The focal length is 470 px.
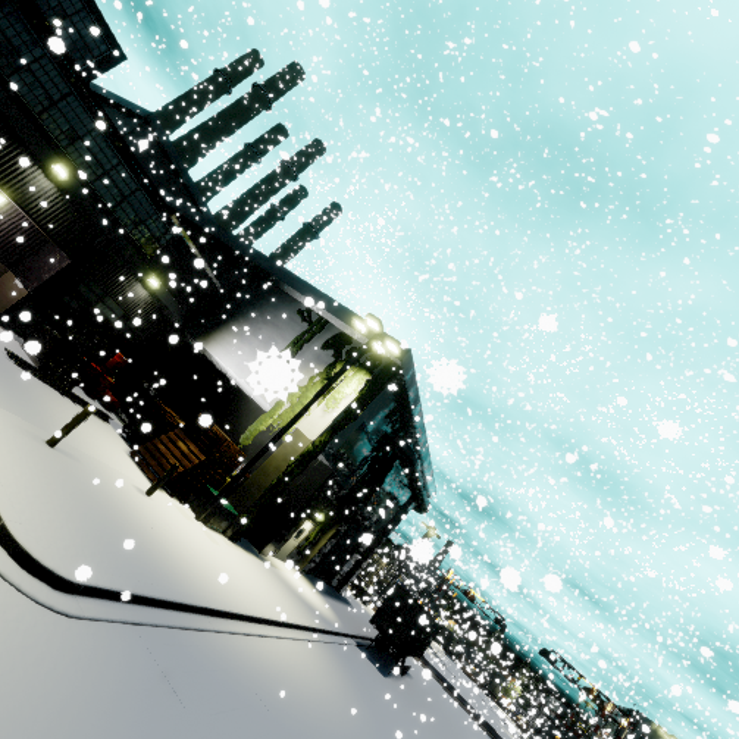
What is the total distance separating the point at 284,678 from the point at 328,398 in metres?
10.6

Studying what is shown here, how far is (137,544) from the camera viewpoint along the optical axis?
10.2 m

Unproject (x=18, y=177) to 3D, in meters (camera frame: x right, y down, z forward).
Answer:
(-11.69, -6.41, 15.04)

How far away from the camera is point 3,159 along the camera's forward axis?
14506mm

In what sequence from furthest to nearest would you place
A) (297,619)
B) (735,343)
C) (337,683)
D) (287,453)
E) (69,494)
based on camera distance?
(287,453) > (297,619) > (337,683) > (69,494) > (735,343)

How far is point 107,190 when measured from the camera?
1747 cm

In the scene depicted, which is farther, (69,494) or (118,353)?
(118,353)

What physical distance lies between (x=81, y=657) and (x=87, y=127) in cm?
1674

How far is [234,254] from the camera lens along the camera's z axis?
26583mm

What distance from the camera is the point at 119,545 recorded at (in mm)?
9388

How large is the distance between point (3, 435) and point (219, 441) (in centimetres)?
1023

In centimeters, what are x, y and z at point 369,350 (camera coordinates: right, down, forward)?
(-6, -91, 2133)

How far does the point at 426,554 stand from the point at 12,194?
19135mm

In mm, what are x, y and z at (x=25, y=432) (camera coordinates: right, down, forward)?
(-7533, 1361, 10143)

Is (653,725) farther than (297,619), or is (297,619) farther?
(653,725)

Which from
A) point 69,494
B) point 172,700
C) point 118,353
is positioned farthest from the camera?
point 118,353

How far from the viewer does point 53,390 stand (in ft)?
52.3

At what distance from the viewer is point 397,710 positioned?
65.3 feet

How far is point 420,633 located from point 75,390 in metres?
21.1

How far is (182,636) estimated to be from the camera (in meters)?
9.17

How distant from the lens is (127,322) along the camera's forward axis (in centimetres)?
2116

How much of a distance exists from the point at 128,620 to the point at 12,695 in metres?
3.07
